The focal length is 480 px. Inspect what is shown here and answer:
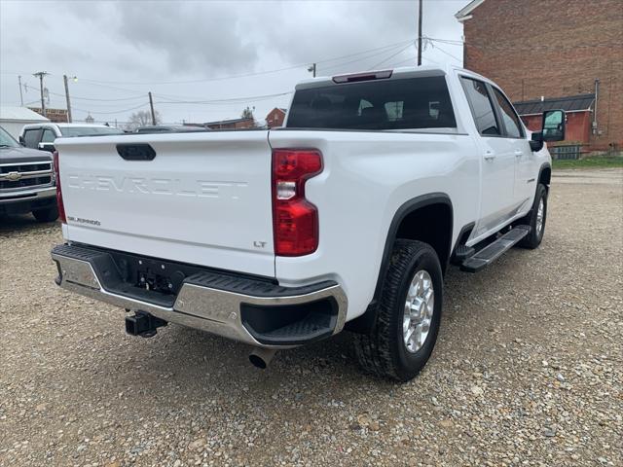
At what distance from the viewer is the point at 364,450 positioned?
96.6 inches

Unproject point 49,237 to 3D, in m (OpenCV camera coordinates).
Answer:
(-4.21, 0.07, 7.78)

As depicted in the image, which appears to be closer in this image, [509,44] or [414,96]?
[414,96]

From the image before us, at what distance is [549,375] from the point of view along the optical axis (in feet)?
10.2

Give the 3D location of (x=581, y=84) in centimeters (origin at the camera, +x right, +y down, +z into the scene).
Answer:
(1625, -899, 2914)

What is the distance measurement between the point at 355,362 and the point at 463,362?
2.43ft

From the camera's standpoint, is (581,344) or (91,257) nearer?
(91,257)

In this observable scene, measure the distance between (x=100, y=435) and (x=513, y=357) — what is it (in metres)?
2.67

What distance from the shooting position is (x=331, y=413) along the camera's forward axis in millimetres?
2766

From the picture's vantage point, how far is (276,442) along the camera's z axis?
2533mm

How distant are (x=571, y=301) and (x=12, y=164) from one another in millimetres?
8109

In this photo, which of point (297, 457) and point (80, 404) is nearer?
point (297, 457)

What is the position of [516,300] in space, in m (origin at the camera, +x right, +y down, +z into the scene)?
(1.90, 0.62, 4.48)

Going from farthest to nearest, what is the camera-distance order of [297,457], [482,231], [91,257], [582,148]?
1. [582,148]
2. [482,231]
3. [91,257]
4. [297,457]

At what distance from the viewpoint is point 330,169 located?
215cm

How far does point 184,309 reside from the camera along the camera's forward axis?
92.7 inches

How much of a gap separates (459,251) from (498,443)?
162cm

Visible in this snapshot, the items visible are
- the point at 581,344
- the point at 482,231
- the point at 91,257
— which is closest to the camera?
the point at 91,257

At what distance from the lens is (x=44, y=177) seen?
832 cm

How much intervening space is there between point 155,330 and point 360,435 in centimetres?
129

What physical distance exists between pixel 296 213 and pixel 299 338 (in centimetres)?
57

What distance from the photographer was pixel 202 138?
7.43 ft

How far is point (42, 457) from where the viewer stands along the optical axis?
2.46 metres
